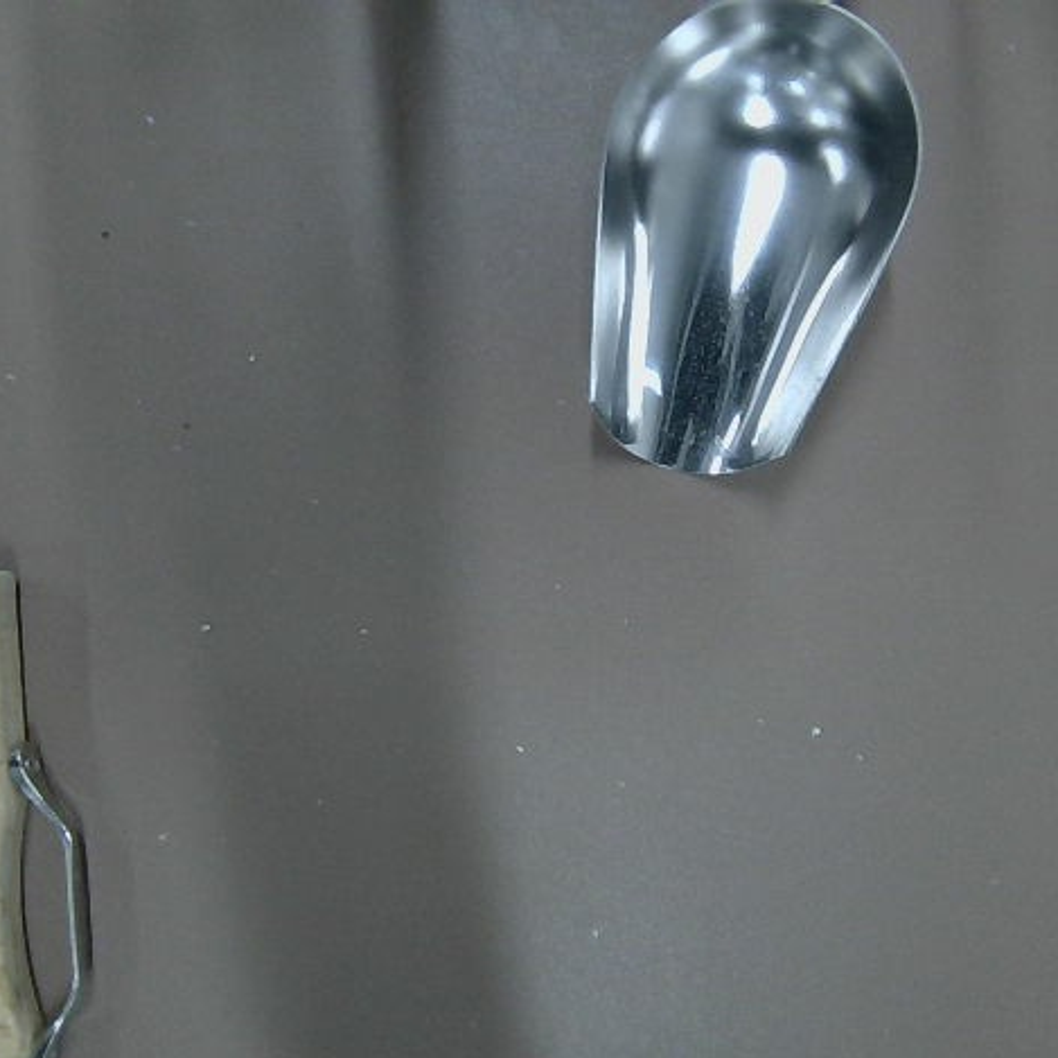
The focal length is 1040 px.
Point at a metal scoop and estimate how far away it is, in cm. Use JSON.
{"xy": [761, 170], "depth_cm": 33.4}
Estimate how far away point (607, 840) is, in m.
0.36
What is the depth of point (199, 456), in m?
0.37
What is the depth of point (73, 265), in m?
0.37
